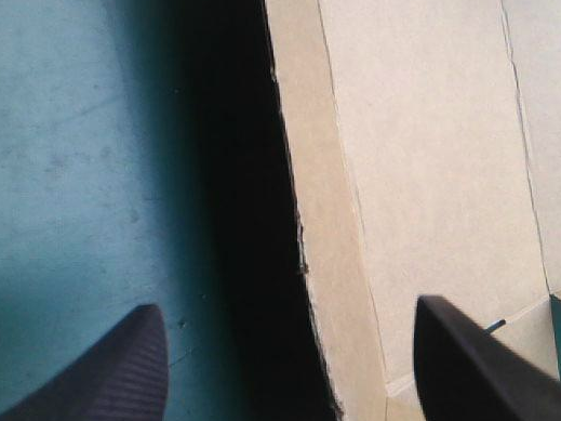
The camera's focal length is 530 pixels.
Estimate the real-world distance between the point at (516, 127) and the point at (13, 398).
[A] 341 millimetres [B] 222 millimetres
A
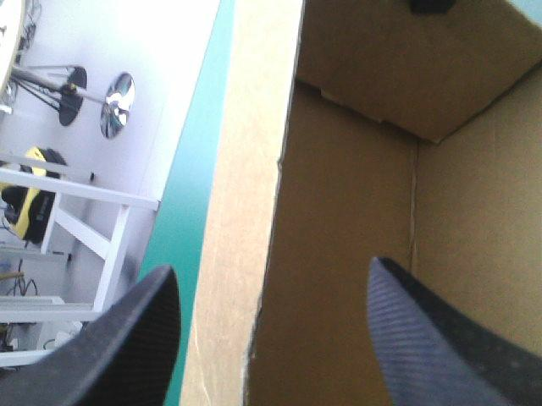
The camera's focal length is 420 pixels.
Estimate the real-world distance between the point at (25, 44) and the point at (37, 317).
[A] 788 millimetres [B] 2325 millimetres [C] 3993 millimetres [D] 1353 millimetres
C
